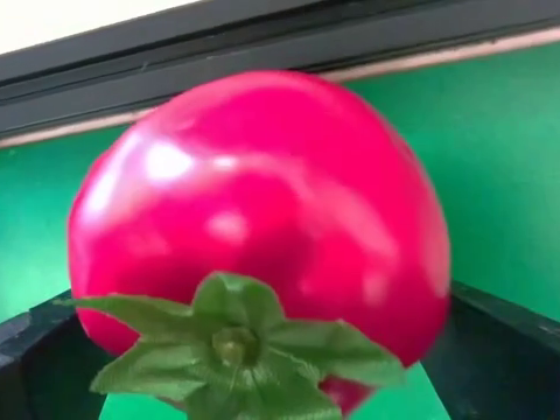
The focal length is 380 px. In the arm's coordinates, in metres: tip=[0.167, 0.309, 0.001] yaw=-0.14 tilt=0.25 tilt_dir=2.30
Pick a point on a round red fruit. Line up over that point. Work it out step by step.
Round red fruit: at (259, 228)
Spot straight below the gripper: (268, 279)
Error right in the image ≈ 0.003 m
Error up in the image ≈ 0.026 m
Image right, in the arm's axes = (cos(yaw), sin(yaw)) = (cos(-0.14), sin(-0.14)) = (0.990, -0.140)
Image up, in the arm's axes = (-sin(yaw), cos(yaw)) = (0.140, 0.990)
Move = error right × image right + error up × image up = 0.003 × (0.990, -0.140) + 0.026 × (0.140, 0.990) = (0.007, 0.025) m
New position = tip + move = (0.167, 0.309) + (0.007, 0.025) = (0.174, 0.334) m
Distance to move = √(0.007² + 0.025²) = 0.026 m
Lined up already (within 0.02 m)? 0.026 ≥ 0.02, so no
